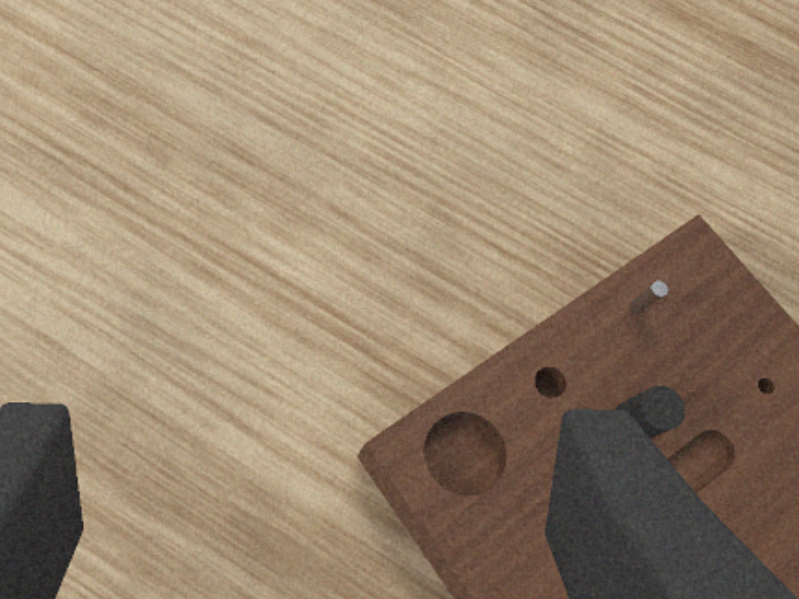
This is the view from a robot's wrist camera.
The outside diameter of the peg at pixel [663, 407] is 1.5 cm.
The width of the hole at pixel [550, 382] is 1.2 cm.
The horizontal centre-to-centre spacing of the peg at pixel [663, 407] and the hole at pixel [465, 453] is 6.3 cm.
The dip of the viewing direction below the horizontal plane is 69 deg.
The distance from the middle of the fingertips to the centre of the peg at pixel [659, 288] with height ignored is 15.8 cm.
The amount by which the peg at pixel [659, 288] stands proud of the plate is 2.0 cm.
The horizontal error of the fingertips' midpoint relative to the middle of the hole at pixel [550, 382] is 11.1 cm.
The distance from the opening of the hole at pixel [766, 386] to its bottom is 0.6 cm.
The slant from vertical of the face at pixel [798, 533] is 90 deg.
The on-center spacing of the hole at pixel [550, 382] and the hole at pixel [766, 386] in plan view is 8.2 cm.
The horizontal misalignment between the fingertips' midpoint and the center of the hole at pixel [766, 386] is 18.6 cm.
